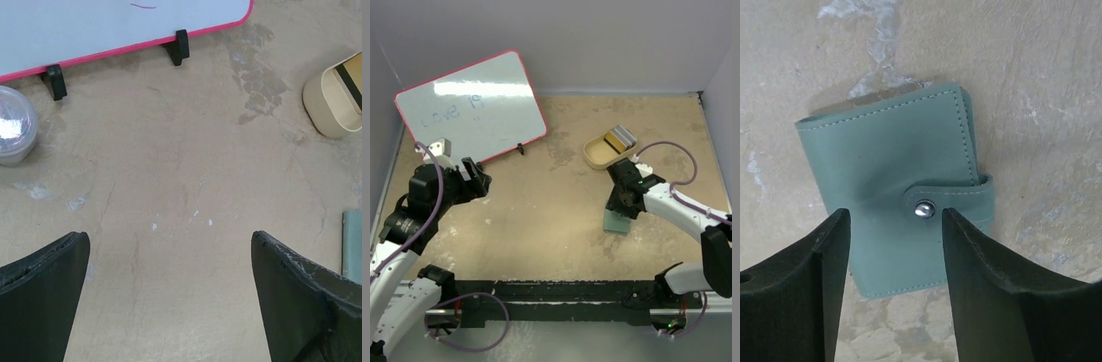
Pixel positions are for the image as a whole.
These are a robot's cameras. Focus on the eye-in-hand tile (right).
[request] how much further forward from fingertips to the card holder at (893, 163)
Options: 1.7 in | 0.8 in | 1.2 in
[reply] 0.8 in
